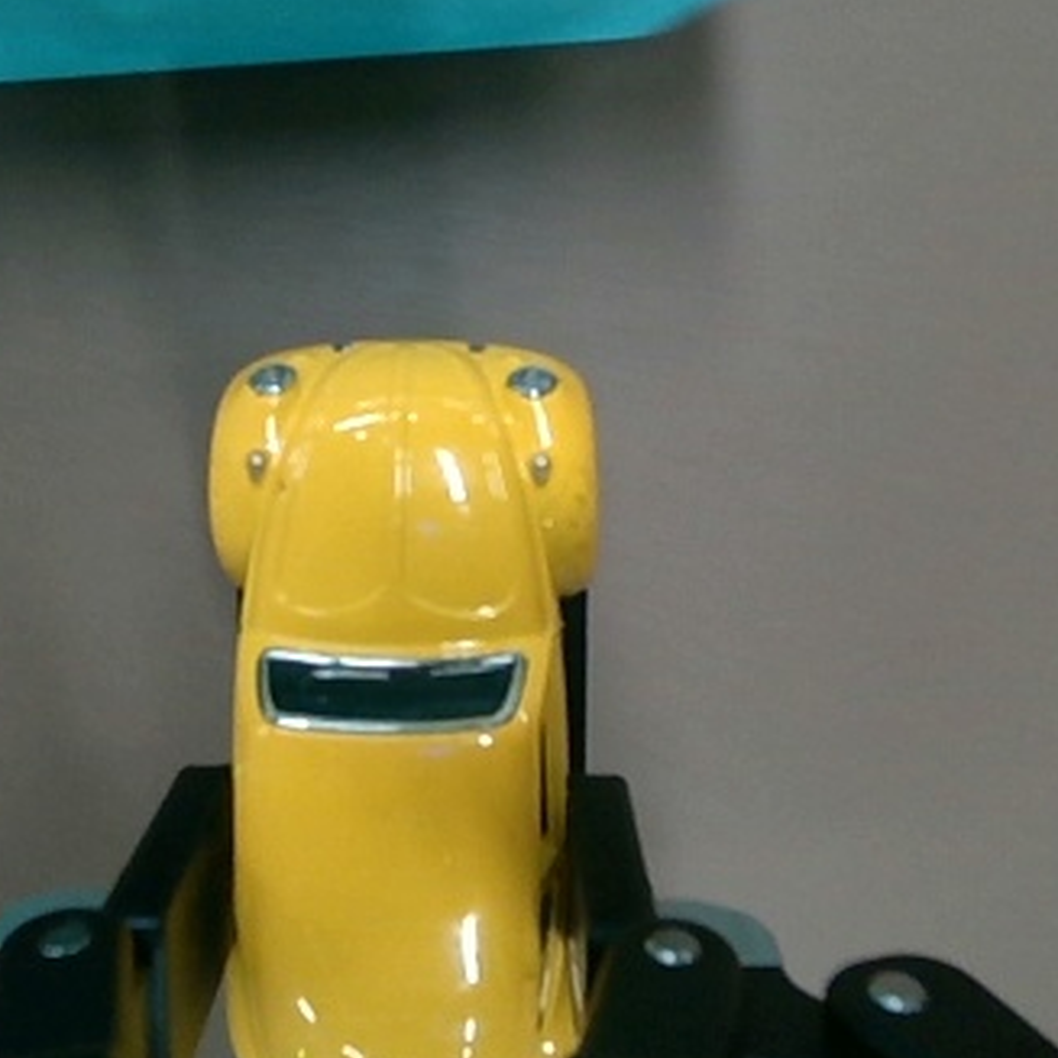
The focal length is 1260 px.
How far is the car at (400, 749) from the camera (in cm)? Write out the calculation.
True size ~ 4.0 cm
Endpoints: (234, 749), (574, 749)
Apparent size = 574 - 234 = 340 px
Distance = focal length * true size / apparent size = 1260 * 4.0 / 340 = 14.8 cm
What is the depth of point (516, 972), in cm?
14.4
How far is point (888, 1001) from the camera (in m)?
0.11
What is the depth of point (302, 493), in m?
0.15
